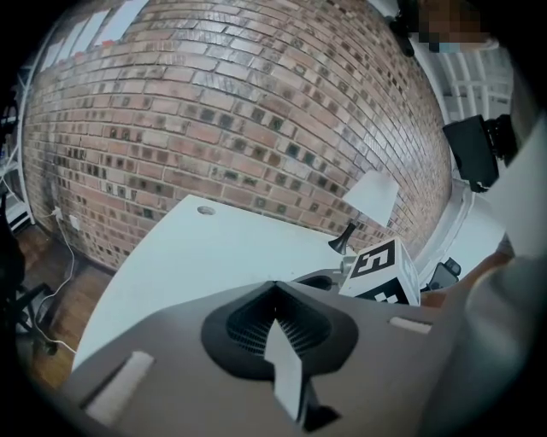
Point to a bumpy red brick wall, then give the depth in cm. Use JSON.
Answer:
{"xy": [213, 112], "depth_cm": 33.2}

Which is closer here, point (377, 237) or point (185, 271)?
point (185, 271)

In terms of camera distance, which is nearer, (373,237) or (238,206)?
(238,206)

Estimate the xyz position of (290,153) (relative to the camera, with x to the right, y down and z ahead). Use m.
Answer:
(0.070, -0.239, 0.452)

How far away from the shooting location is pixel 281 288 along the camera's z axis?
0.097 metres

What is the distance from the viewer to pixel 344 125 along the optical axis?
1.415ft

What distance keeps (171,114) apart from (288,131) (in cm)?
41.3

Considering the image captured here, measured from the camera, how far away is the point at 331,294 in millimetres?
75

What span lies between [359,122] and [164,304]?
0.825 metres

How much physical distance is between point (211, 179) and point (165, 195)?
200mm

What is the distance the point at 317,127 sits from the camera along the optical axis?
423 millimetres

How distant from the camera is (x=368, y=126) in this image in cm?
44.9

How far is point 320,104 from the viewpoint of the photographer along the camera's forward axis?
380 mm

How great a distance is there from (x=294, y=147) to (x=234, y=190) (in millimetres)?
279

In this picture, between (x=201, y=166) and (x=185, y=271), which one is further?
(x=201, y=166)

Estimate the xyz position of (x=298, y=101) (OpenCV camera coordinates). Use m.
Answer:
(0.097, -0.415, 0.365)

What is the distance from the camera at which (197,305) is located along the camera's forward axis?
0.062 m

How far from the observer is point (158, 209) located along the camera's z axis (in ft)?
1.404
